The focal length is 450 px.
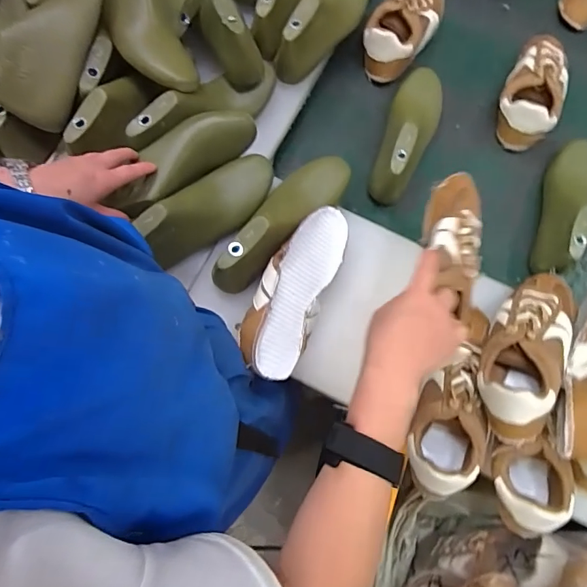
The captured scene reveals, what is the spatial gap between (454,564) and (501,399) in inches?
10.88

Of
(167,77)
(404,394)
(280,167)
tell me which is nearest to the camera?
(404,394)

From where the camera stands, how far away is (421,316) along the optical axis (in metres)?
0.386

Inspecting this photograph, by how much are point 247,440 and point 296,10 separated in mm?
564

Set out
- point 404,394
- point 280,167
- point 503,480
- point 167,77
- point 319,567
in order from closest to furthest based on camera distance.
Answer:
point 319,567 → point 404,394 → point 503,480 → point 167,77 → point 280,167

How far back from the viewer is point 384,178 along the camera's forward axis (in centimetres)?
65.6

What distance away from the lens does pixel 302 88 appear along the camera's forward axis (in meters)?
0.706

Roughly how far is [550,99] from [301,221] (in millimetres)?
477

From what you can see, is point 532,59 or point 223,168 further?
point 532,59

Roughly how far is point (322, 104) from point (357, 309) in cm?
35.7

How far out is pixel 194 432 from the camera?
0.992 feet

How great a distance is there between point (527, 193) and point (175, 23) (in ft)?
1.956

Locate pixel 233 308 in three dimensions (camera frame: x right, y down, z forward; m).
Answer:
(-0.080, 0.021, 0.596)

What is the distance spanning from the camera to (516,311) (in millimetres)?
550

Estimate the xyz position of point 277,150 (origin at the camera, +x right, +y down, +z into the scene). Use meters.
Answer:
(-0.025, -0.228, 0.707)

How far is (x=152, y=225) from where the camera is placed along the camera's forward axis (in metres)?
0.529

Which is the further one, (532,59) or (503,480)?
(532,59)

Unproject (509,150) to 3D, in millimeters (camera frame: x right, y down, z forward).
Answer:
(358, -236, 738)

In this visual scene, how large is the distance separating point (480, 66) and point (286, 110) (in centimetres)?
34.9

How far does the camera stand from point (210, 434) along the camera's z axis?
1.071 ft

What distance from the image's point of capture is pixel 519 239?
2.348 ft

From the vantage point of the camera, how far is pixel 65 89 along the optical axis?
55.7cm

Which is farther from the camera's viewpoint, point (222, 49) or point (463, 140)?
point (463, 140)
